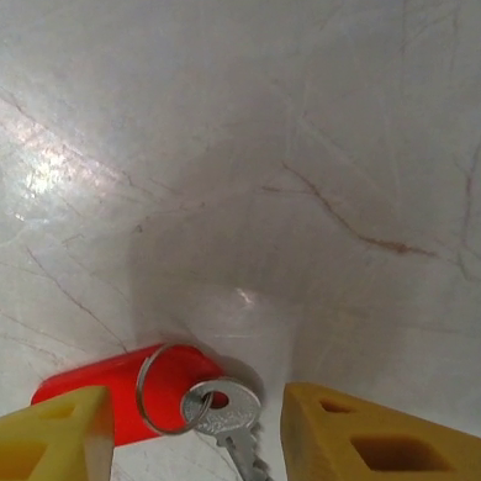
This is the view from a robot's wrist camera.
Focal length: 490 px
Prompt: An arm moving in from the image's right side grabs the first object it reaches horizontally. Which is it, the small silver key at pixel (227,421) or the red tag at pixel (122,391)?
Response: the small silver key

Prompt: If an outpainting tool extended the scene outward past the small silver key at pixel (227,421), away from the red tag at pixel (122,391), which border would grow, right or left?
Response: right

